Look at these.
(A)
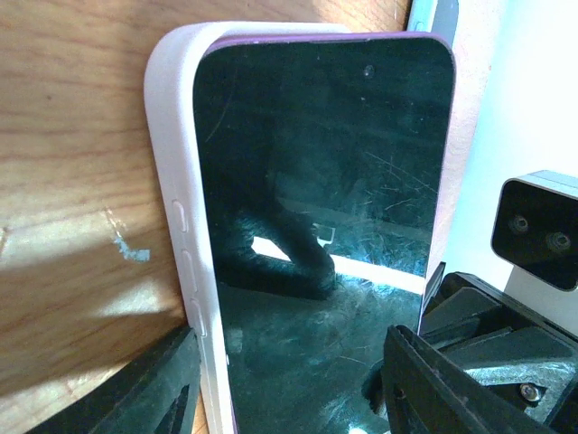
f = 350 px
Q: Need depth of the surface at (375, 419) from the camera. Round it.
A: 14cm
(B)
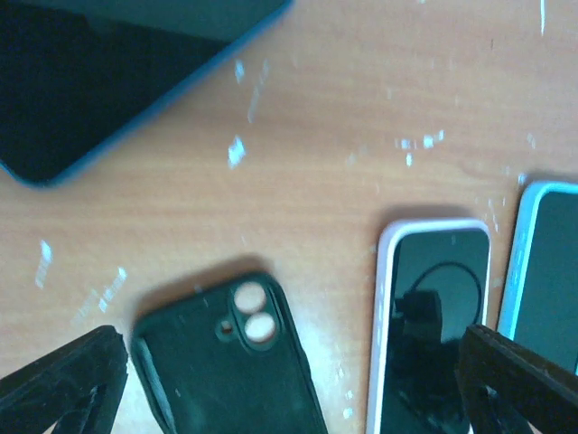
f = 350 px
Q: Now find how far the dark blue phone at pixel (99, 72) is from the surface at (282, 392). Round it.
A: 18cm
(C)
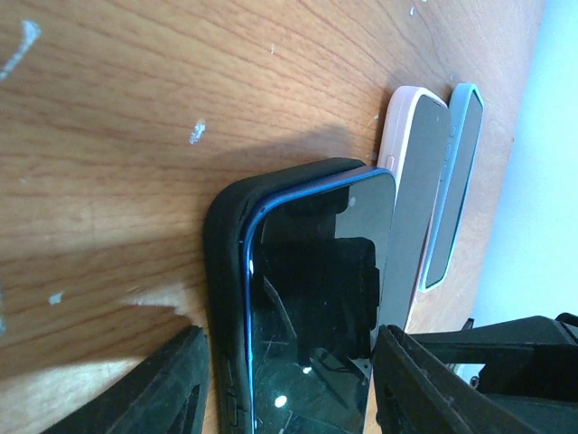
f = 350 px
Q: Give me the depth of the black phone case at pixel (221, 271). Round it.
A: 9cm
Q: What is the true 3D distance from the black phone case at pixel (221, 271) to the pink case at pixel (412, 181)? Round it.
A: 12cm
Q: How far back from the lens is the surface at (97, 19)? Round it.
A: 6cm
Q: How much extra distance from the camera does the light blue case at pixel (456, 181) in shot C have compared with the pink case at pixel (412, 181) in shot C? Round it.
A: 9cm
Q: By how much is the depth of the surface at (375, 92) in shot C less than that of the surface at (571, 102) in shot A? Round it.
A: 40cm
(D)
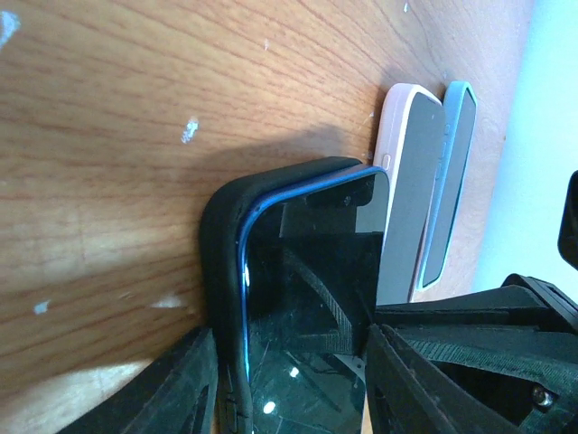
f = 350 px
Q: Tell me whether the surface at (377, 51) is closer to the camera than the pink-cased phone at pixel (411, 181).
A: yep
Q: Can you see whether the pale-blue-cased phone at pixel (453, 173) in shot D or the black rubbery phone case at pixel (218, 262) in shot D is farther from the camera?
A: the pale-blue-cased phone
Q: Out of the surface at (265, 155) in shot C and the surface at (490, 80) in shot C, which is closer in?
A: the surface at (265, 155) in shot C
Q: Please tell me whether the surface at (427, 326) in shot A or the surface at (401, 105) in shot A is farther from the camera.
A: the surface at (427, 326) in shot A
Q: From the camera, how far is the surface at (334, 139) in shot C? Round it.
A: 13cm
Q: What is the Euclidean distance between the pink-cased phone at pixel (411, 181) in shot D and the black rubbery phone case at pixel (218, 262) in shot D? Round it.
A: 12cm
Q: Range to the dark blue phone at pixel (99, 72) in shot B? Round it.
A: 14cm
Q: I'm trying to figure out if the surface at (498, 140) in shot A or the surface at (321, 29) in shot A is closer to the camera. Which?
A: the surface at (321, 29) in shot A
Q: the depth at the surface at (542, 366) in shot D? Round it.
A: 12cm
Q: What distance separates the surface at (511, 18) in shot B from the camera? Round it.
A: 22cm
